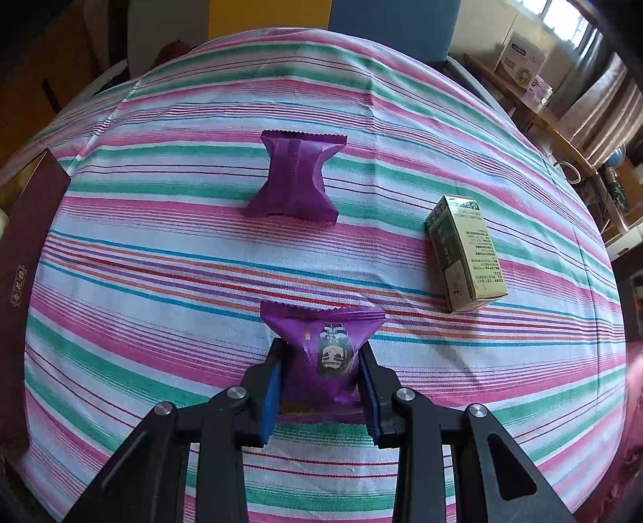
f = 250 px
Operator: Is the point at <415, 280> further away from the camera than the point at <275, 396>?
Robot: Yes
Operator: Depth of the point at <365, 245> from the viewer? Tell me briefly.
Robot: Its depth is about 15.3 cm.
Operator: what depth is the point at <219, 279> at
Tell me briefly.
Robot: 13.4 cm from the camera.
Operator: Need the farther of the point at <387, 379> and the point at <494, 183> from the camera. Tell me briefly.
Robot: Probably the point at <494, 183>.
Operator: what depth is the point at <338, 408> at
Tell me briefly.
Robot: 9.7 cm.
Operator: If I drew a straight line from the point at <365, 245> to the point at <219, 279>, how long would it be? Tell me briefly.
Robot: I get 9.1 cm.
